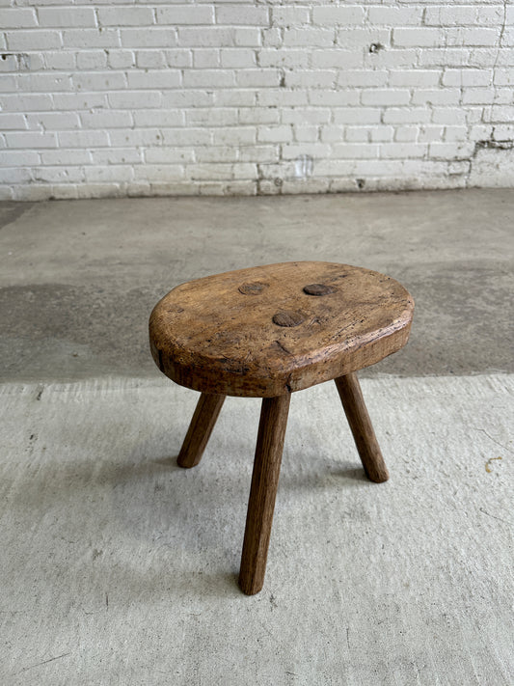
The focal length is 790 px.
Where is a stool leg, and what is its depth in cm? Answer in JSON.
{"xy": [262, 492], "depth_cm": 93.8}
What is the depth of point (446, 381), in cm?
136.0
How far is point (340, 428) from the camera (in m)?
1.24
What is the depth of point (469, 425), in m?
1.23
